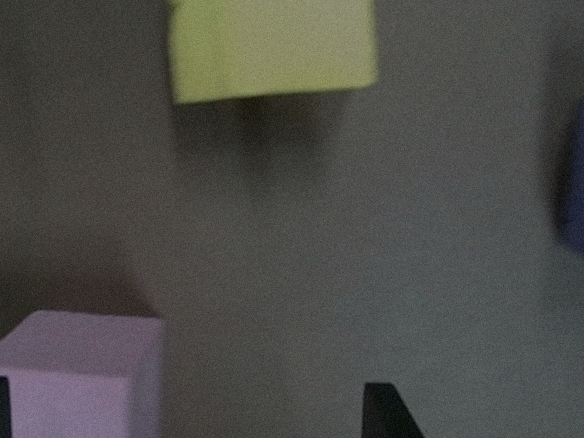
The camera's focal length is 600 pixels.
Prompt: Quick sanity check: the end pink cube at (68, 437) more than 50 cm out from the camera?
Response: No

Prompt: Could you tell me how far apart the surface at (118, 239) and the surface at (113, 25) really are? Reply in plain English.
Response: distance from the surface at (118, 239) to the surface at (113, 25) is roughly 9.1 cm

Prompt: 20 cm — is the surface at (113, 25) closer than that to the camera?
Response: No

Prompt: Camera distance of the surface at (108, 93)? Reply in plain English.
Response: From where the picture was taken, the surface at (108, 93) is about 24.2 cm away.

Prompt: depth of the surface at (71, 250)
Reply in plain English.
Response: From where the picture was taken, the surface at (71, 250) is about 25.6 cm away.

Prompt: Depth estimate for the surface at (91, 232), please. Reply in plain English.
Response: The surface at (91, 232) lies at roughly 25.5 cm from the camera.

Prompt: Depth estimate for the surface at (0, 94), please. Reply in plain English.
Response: The surface at (0, 94) sits 24.1 cm from the camera.

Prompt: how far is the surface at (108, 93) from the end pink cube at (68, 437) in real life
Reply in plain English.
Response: Between the end pink cube at (68, 437) and the surface at (108, 93), the distance is 13.5 cm.

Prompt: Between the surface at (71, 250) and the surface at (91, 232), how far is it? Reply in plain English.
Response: The actual distance between the surface at (91, 232) and the surface at (71, 250) is close to 1.3 cm.

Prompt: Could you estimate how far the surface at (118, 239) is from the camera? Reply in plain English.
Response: Relative to the camera, the surface at (118, 239) sits at a depth of 25.6 cm.

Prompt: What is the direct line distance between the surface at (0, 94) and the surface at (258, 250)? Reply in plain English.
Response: Straight-line distance, the surface at (0, 94) to the surface at (258, 250): 12.9 cm.

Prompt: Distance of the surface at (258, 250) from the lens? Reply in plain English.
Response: The depth of the surface at (258, 250) is 25.7 cm.

